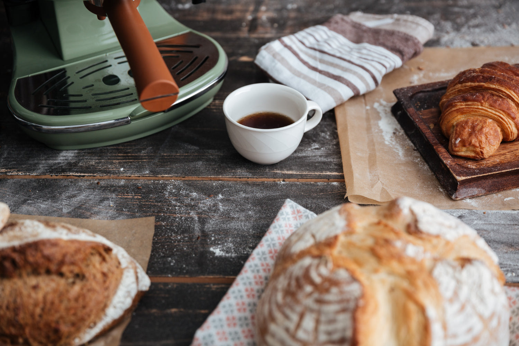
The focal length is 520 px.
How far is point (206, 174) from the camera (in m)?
0.560
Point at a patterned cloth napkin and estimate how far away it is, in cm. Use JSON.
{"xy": [344, 54], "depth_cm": 69.0}
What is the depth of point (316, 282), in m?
0.382
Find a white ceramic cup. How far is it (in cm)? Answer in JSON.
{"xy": [269, 138], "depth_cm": 52.6}
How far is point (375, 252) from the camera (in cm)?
39.7
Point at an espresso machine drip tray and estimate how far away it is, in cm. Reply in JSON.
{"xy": [115, 80], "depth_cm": 56.8}
